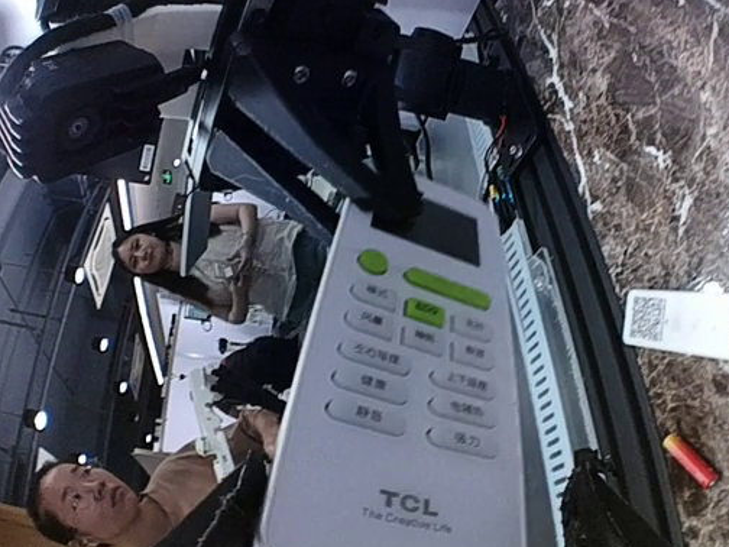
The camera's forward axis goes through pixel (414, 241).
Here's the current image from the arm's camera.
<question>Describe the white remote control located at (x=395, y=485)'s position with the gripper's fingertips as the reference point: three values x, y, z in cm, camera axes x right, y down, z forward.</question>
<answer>(-0.4, -0.3, -0.3)</answer>
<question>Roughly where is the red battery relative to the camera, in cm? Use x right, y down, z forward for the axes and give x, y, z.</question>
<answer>(15.8, 12.3, 23.4)</answer>
